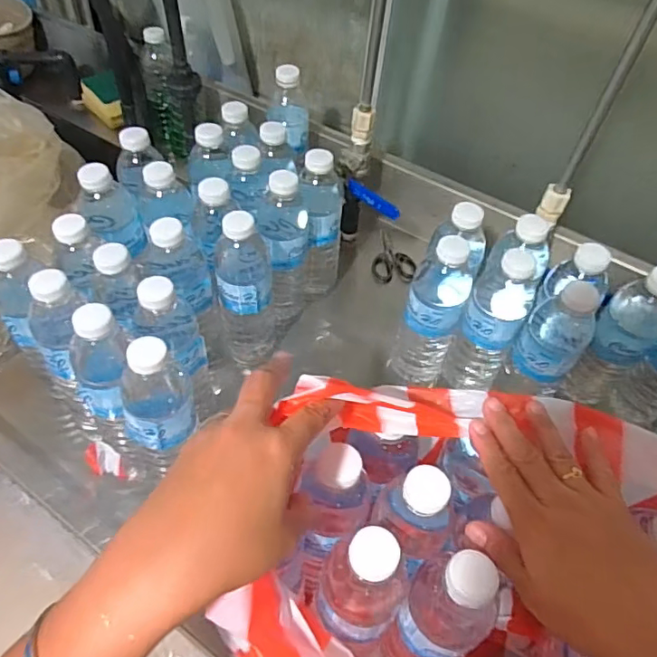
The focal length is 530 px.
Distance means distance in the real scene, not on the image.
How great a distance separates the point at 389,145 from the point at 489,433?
60.6 cm

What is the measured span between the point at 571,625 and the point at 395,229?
618 mm

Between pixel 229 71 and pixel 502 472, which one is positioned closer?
pixel 502 472

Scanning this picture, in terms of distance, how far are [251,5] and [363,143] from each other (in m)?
0.416

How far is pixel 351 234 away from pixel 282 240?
8.75 inches

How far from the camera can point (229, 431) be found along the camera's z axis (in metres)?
0.280

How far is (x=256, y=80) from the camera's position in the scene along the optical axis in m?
0.985

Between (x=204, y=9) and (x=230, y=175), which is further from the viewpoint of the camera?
(x=204, y=9)

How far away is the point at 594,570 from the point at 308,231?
44.5cm

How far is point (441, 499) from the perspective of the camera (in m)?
0.362

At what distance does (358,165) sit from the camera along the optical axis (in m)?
0.697

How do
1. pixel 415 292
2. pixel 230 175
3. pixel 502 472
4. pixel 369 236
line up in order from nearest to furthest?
1. pixel 502 472
2. pixel 415 292
3. pixel 230 175
4. pixel 369 236

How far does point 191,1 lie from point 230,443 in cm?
79.5

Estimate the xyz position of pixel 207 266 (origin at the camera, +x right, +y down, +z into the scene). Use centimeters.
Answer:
(-12.9, -6.6, 56.8)

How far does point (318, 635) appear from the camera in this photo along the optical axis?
1.149 feet

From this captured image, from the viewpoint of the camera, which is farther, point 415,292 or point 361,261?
point 361,261

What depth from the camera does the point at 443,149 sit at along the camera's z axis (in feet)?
2.727

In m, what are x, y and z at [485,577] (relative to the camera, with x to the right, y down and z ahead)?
(0.096, 0.152, 0.325)

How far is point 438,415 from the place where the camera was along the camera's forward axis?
1.293ft

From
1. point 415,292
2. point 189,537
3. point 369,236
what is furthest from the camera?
point 369,236

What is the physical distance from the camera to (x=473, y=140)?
2.616 ft

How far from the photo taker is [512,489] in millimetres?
348

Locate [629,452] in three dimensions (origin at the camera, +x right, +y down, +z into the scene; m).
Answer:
(0.211, 0.087, 0.377)
